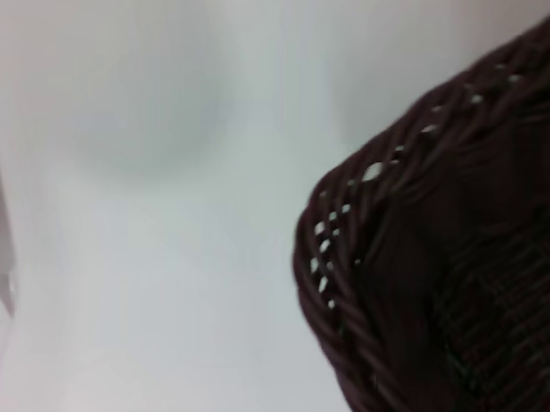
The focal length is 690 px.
### How far away from the viewer does the brown basket near 472,271 sit? Round it.
Roughly 10 inches.

### What's the camera depth reading for point 366,95? Round it.
It's roughly 11 inches from the lens.

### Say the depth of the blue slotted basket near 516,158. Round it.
The camera can't see the blue slotted basket from here.

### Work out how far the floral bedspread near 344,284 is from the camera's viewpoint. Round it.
This photo doesn't show any floral bedspread.

